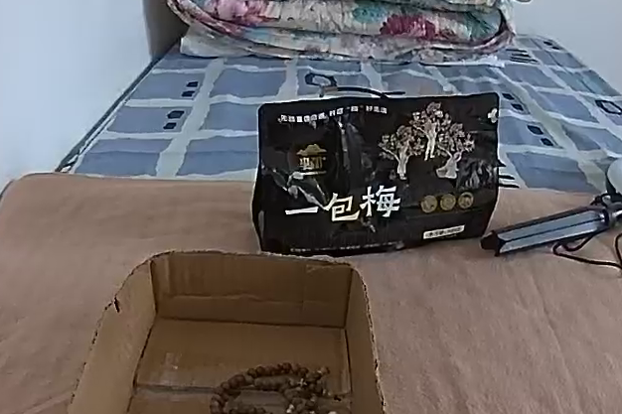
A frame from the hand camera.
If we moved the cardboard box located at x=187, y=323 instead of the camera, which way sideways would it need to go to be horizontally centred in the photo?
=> Right.
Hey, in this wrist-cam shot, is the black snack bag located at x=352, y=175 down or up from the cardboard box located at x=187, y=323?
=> Up.
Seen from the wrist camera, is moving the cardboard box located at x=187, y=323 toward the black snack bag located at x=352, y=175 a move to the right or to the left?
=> Right.
